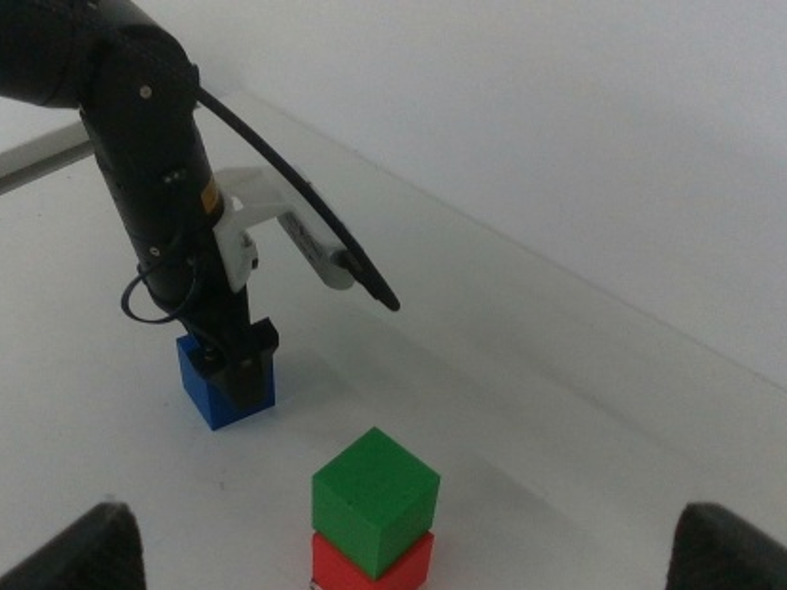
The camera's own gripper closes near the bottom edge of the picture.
Along the approach vector, what's the offset from the TCP to the green cube at (374,496)?
Answer: 290 millimeters
